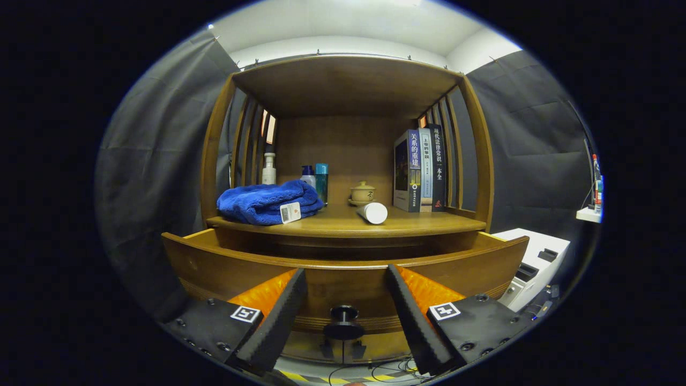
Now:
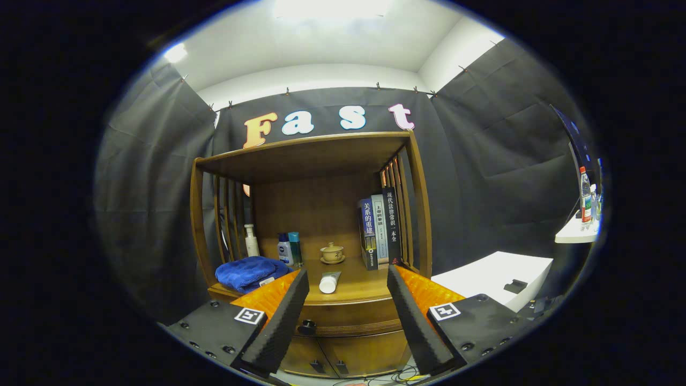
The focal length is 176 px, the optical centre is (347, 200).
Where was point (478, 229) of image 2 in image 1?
[497, 206]
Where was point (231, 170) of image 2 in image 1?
[269, 86]
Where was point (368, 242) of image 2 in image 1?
[412, 176]
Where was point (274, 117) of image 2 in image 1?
hidden
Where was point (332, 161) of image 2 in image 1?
[379, 91]
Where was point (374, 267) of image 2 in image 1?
[416, 208]
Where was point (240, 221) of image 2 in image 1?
[261, 150]
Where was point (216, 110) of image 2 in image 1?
[241, 67]
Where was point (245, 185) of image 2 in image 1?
[272, 117]
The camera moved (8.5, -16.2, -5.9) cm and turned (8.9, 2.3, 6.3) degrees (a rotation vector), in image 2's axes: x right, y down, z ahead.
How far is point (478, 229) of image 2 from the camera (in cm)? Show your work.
In image 1: (497, 206)
Lens distortion: too large to triangulate
Depth by eye ≈ 98.0 cm
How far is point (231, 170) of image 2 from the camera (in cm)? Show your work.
In image 1: (269, 86)
Lens distortion: too large to triangulate
Depth by eye ≈ 44.3 cm
